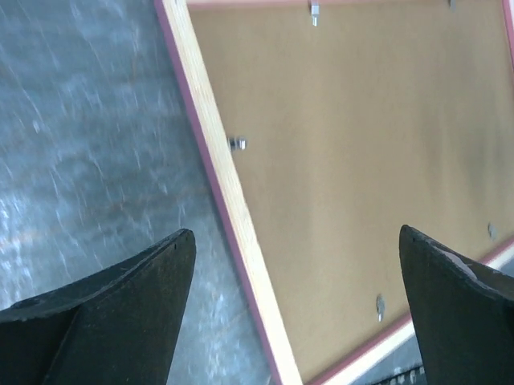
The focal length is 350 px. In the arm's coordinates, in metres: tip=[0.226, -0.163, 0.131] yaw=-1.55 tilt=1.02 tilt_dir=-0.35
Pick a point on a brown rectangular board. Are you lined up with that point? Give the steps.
Brown rectangular board: pixel (374, 100)
Going straight down, the gripper lands at: (214, 224)
Error right in the image ≈ 0.152 m
Error up in the image ≈ 0.113 m
Image right, in the arm's axes = (cos(yaw), sin(yaw)) = (cos(-1.55), sin(-1.55)) = (0.021, -1.000)
Image up, in the arm's axes = (-sin(yaw), cos(yaw)) = (1.000, 0.021)
Move = error right · image right + error up · image up = 0.152 · (0.021, -1.000) + 0.113 · (1.000, 0.021) = (0.116, -0.150) m
New position = tip + move = (0.226, -0.163) + (0.116, -0.150) = (0.342, -0.313) m
Distance to move = √(0.116² + (-0.150)²) = 0.190 m
Lined up (within 0.02 m)? 0.190 ≥ 0.02, so no
